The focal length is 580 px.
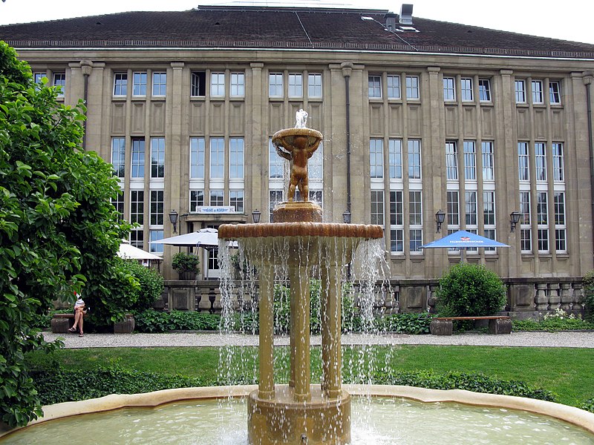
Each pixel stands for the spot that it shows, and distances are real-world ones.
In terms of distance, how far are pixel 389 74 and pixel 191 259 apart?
1374 cm

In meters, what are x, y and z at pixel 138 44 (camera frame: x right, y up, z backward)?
(-7.61, 8.57, -27.72)

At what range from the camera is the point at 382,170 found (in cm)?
2878

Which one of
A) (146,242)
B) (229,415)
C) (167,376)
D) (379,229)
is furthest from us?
(146,242)

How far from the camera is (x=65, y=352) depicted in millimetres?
13367

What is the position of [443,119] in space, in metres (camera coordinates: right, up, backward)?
(7.36, 5.16, -28.98)

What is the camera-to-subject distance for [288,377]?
11.0 meters

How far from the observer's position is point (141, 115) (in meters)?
28.2

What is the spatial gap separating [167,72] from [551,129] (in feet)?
64.3

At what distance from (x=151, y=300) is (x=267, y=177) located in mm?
11003

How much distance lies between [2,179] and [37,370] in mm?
5016

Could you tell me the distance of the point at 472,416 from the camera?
7.77m

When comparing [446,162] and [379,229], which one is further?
[446,162]

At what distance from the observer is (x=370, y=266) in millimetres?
7285

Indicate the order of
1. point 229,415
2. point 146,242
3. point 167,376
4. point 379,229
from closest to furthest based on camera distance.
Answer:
point 379,229 < point 229,415 < point 167,376 < point 146,242

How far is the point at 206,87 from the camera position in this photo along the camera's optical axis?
2823 centimetres

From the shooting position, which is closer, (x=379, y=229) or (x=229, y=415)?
(x=379, y=229)

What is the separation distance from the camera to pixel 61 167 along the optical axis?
936cm

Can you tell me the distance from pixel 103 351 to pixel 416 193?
751 inches

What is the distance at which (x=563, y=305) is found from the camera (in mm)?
19922

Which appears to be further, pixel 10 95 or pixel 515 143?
pixel 515 143

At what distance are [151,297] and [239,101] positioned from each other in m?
13.0

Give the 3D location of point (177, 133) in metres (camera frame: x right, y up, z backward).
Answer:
(-5.74, 4.27, -27.80)
